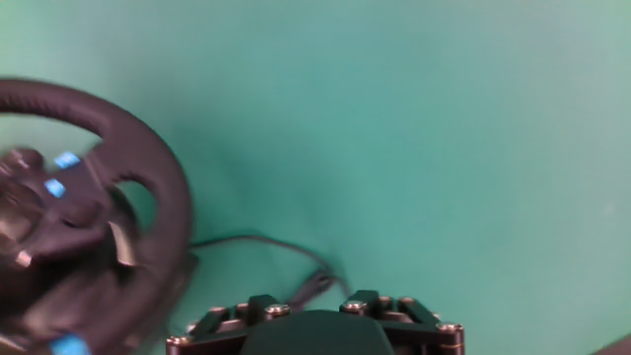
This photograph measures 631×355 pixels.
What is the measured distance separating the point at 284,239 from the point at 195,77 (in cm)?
19.9

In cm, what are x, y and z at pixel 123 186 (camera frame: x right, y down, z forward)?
(-21.0, 0.3, 47.9)

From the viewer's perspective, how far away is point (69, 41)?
47.4 cm

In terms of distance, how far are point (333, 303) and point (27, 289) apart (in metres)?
0.288

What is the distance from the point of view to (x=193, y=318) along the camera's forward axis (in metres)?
0.482

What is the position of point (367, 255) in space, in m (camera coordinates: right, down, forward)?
(0.053, 0.079, 0.490)

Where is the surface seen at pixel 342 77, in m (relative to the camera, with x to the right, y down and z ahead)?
(0.025, -0.117, 0.487)

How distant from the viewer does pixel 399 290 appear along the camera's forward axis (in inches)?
19.38

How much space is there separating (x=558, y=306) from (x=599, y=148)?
0.182 meters

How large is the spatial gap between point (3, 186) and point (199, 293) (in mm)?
222

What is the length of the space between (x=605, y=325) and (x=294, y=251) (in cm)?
36.1

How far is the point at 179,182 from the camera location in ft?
1.185

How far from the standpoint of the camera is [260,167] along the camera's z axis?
19.09 inches

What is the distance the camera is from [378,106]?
1.604ft

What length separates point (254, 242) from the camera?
0.485m

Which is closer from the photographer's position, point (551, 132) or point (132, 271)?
point (132, 271)

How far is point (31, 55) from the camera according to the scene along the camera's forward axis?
1.551ft

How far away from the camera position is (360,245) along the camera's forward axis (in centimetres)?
49.0

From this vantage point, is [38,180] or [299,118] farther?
[299,118]

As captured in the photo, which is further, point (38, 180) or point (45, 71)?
point (45, 71)

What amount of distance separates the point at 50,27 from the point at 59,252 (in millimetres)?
287
